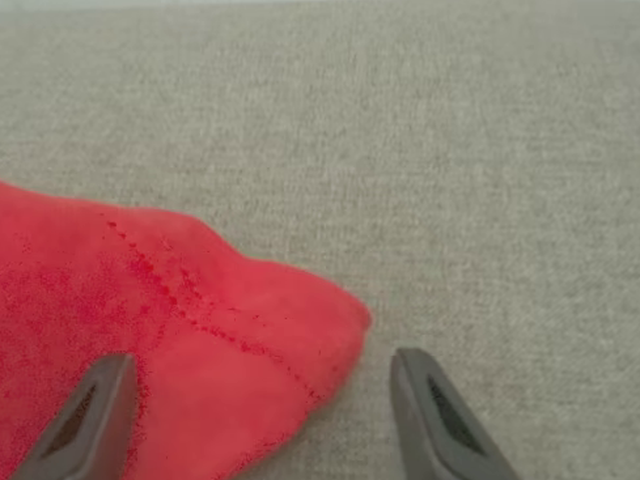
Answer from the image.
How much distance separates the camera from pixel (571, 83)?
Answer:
approx. 18.2 centimeters
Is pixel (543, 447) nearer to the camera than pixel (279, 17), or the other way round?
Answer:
pixel (543, 447)
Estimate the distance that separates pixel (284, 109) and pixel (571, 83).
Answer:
approx. 7.7 centimeters
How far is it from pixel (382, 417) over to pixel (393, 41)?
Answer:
approx. 13.3 centimeters
